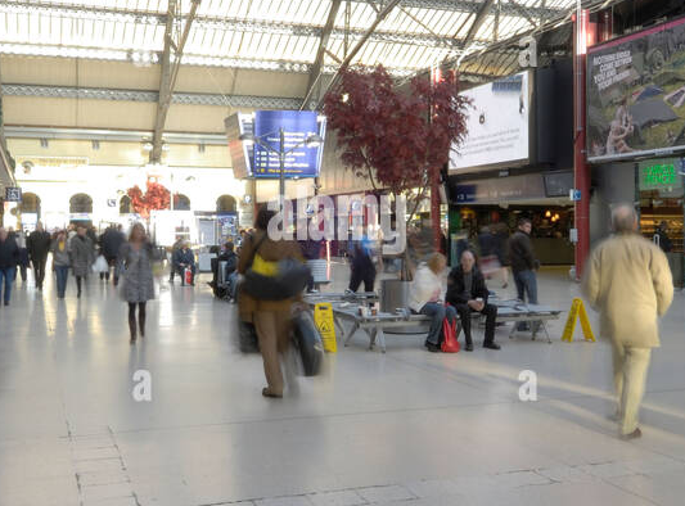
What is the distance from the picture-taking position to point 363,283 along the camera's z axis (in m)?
16.9

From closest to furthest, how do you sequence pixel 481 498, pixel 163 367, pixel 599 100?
1. pixel 481 498
2. pixel 163 367
3. pixel 599 100

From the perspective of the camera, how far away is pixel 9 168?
27.3 metres

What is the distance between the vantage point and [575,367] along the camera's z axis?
1033 centimetres

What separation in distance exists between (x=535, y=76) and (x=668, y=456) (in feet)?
83.1

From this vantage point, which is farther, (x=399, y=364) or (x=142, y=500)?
(x=399, y=364)

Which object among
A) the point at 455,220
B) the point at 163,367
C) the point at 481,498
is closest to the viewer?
the point at 481,498

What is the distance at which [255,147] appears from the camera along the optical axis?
29.7 meters

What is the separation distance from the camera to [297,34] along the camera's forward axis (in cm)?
4194

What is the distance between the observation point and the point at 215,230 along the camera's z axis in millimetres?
41825

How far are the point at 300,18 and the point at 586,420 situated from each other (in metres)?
35.9

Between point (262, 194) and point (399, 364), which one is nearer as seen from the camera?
point (399, 364)

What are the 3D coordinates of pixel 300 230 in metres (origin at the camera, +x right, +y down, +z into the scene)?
(-1.83, -0.94, 38.57)

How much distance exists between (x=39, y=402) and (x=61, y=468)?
2556 millimetres

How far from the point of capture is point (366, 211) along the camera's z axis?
3282 cm

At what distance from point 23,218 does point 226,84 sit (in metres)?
14.3

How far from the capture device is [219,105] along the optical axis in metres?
48.0

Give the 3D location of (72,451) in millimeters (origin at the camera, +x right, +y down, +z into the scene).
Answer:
(-1981, 1460, 6527)

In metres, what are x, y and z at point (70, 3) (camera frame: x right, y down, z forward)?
(-11.63, -10.63, 38.55)

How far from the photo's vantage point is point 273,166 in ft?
90.3

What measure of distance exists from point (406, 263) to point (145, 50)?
29369 millimetres

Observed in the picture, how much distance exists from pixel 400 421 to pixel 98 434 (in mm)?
2453
